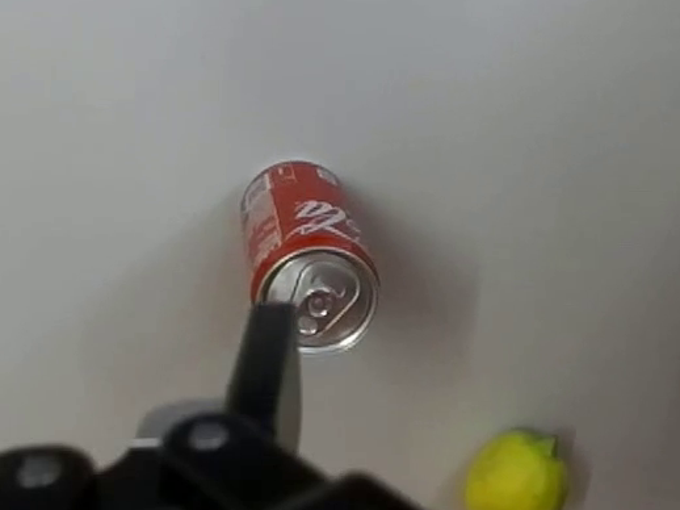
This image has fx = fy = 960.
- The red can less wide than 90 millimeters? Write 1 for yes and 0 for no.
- 1
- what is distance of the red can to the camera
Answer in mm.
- It's roughly 426 millimeters from the lens.
